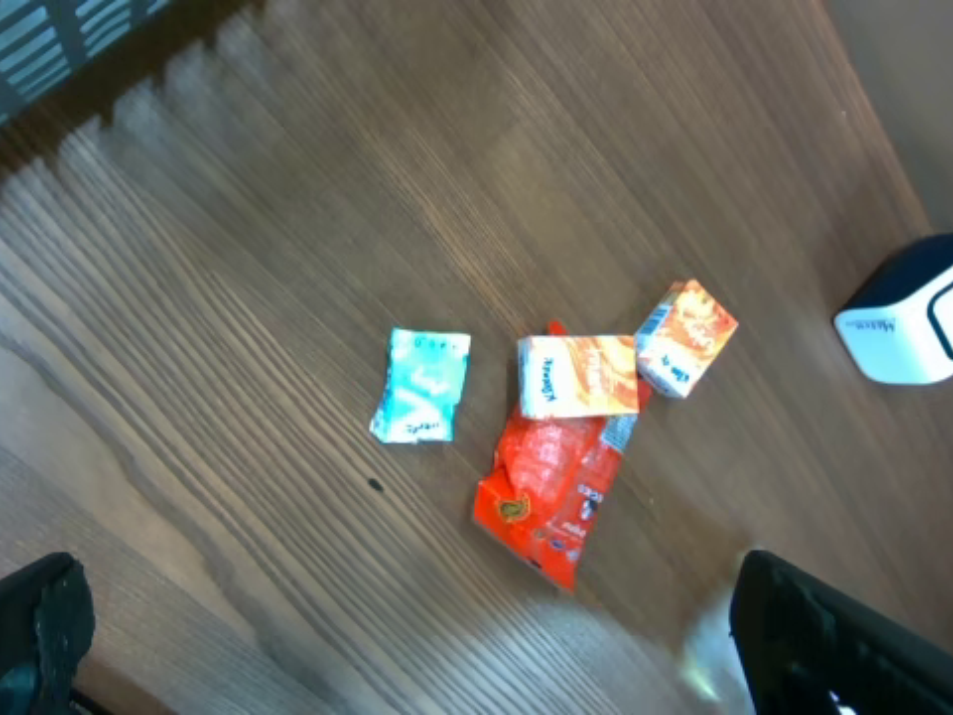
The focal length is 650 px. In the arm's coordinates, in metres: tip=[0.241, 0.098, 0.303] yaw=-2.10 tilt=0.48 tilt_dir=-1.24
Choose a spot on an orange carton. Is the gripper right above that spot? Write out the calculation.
Orange carton: at (685, 330)
Spot straight below the gripper: (243, 362)
Offset right in the picture ≈ 0.311 m
Offset up in the picture ≈ 0.019 m
Picture right, in the arm's axes = (cos(yaw), sin(yaw)) = (cos(-2.10), sin(-2.10)) = (-0.505, -0.863)
Picture up, in the arm's axes = (-sin(yaw), cos(yaw)) = (0.863, -0.505)
Move = offset right × picture right + offset up × picture up = 0.311 × (-0.505, -0.863) + 0.019 × (0.863, -0.505) = (-0.141, -0.278) m
Target = tip + move = (0.241, 0.098) + (-0.141, -0.278) = (0.100, -0.180) m
Distance to move = √((-0.141)² + (-0.278)²) = 0.312 m
Lined up (within 0.02 m)? 0.312 ≥ 0.02, so no
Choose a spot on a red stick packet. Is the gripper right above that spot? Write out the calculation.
Red stick packet: at (558, 455)
Spot straight below the gripper: (243, 362)
Offset right in the picture ≈ 0.202 m
Offset up in the picture ≈ -0.064 m
Picture right, in the arm's axes = (cos(yaw), sin(yaw)) = (cos(-2.10), sin(-2.10)) = (-0.505, -0.863)
Picture up, in the arm's axes = (-sin(yaw), cos(yaw)) = (0.863, -0.505)
Move = offset right × picture right + offset up × picture up = 0.202 × (-0.505, -0.863) + (-0.064) × (0.863, -0.505) = (-0.157, -0.142) m
Target = tip + move = (0.241, 0.098) + (-0.157, -0.142) = (0.084, -0.044) m
Distance to move = √((-0.157)² + (-0.142)²) = 0.212 m
Lined up (within 0.02 m)? 0.212 ≥ 0.02, so no
